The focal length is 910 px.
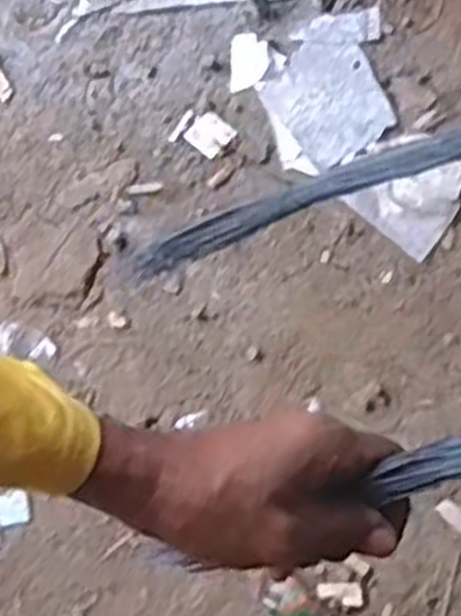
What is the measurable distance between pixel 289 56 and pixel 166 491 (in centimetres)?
63.4

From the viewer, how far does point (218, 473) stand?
0.417 m

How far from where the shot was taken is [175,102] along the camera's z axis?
3.035 ft

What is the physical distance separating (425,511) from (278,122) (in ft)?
1.302

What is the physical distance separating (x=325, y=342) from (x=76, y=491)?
46.1 centimetres

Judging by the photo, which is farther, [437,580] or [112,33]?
[112,33]

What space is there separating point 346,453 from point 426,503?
38.2 cm

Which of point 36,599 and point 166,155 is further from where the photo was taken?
point 166,155

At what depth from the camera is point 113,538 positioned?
79.1cm

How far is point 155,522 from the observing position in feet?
1.354

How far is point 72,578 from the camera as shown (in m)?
0.783

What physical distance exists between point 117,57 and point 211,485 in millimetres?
640

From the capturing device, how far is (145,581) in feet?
2.551

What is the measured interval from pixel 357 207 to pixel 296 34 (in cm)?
21.5

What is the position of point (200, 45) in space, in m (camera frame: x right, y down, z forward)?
(-0.033, -0.279, 0.947)

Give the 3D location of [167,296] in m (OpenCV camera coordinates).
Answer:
(-0.058, -0.012, 0.852)

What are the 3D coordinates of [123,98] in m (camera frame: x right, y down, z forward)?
(-0.110, -0.217, 0.929)

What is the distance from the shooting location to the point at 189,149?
907 millimetres

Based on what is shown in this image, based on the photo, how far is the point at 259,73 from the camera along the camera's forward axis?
933mm

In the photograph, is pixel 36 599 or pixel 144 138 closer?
pixel 36 599

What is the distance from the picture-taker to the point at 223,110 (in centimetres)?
91.9
